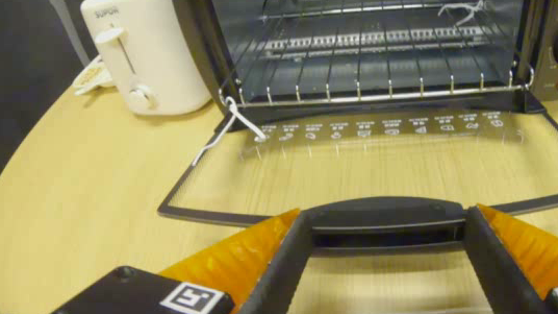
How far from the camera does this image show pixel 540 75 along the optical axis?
0.649 feet

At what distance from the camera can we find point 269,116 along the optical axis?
283mm

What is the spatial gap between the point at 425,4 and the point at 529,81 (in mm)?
188

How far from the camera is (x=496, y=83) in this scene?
0.222m

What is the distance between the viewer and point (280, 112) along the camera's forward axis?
10.90 inches

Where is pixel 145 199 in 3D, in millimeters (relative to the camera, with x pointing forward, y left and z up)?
(293, 124, -49)

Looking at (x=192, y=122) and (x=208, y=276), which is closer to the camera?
(x=208, y=276)

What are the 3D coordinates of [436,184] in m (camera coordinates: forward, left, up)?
(0.228, -0.111, -0.026)

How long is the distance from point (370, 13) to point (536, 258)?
0.349 m

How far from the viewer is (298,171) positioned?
273mm

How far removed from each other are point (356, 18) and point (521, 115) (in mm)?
214

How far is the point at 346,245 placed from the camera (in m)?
0.160

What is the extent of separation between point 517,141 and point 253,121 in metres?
0.223

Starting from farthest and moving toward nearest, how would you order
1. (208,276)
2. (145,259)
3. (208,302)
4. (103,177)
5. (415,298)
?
(103,177), (145,259), (415,298), (208,276), (208,302)

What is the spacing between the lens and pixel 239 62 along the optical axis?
28.6 cm

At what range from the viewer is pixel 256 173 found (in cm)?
28.3

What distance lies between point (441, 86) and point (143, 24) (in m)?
0.268

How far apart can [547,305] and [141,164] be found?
33.8cm

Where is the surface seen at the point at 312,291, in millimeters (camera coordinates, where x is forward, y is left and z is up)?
(202, -14, -98)

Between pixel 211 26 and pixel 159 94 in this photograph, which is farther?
pixel 159 94

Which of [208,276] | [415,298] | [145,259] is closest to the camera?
[208,276]

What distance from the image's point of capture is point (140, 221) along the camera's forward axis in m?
0.276

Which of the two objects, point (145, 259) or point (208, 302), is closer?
point (208, 302)
